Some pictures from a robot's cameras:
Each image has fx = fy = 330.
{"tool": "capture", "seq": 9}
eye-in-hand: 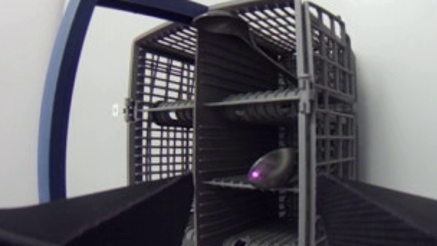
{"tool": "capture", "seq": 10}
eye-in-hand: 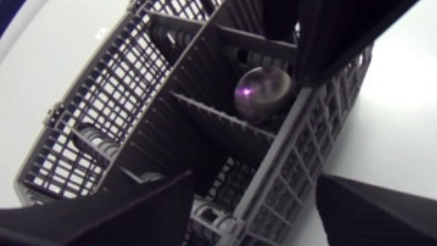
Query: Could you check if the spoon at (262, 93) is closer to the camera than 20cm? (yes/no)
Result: Yes.
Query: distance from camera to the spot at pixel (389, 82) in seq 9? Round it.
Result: 24cm.
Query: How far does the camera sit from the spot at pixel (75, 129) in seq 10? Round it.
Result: 21cm.
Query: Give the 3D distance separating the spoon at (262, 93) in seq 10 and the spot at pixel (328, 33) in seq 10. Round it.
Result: 6cm.
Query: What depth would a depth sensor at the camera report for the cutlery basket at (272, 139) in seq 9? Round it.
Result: 27cm.
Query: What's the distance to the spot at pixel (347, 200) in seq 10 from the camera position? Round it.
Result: 8cm.
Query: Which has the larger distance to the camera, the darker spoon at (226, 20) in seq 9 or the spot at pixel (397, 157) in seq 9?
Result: The spot at pixel (397, 157) in seq 9.
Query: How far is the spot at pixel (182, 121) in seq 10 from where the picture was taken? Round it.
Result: 20cm.
